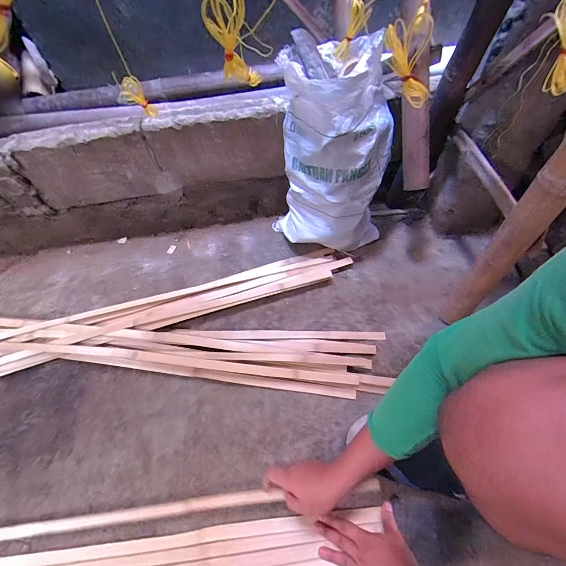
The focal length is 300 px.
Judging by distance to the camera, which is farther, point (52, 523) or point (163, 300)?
point (163, 300)

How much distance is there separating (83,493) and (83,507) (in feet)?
0.075

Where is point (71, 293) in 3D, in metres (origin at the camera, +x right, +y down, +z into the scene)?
(-0.634, 0.033, 0.885)

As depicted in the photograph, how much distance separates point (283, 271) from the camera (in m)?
0.858

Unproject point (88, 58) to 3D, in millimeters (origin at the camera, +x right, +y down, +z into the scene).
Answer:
(-586, -679, 894)

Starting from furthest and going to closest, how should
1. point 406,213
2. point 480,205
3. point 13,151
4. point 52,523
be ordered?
point 406,213
point 480,205
point 13,151
point 52,523

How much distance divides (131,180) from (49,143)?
18.7 centimetres

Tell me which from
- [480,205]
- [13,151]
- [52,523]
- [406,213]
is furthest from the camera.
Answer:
[406,213]

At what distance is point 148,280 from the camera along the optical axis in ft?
2.934

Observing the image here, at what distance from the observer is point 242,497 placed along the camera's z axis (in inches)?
21.29

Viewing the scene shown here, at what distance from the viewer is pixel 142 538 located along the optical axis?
0.558m

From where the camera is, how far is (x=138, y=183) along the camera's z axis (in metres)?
0.833

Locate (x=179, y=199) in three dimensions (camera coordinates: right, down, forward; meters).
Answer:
(-0.313, -0.253, 0.898)

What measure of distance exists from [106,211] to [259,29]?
0.736m

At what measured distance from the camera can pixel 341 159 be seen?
658 mm

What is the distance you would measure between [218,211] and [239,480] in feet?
2.408

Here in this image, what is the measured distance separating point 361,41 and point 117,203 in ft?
2.507

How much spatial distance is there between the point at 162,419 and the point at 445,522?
23.72 inches

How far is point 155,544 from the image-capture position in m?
0.551

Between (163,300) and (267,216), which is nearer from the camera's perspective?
(163,300)

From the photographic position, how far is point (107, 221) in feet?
2.995

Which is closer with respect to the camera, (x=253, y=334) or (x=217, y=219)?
(x=253, y=334)

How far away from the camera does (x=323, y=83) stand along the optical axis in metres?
0.550
